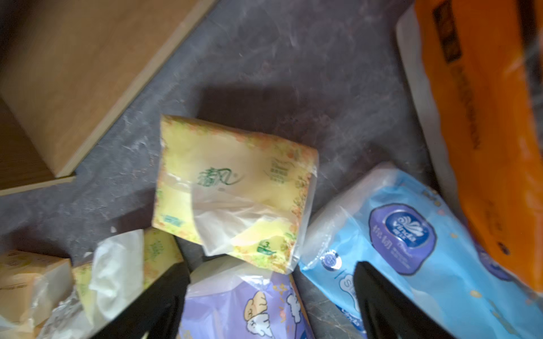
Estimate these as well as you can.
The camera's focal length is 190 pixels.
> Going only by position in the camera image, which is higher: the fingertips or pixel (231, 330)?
The fingertips
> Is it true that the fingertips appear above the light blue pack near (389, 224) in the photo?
No
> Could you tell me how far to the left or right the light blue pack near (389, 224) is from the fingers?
Right: 8 centimetres
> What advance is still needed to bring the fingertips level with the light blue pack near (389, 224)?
4 centimetres
